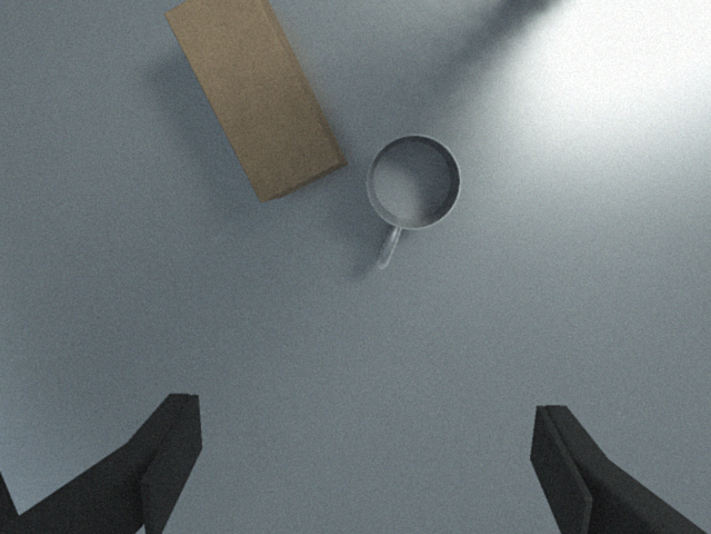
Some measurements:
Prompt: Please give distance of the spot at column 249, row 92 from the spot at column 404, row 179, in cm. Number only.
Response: 16

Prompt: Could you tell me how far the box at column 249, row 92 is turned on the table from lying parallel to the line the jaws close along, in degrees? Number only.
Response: 62

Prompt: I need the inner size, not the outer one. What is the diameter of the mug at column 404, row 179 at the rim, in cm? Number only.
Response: 7

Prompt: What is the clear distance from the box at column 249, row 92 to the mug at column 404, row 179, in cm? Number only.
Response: 2

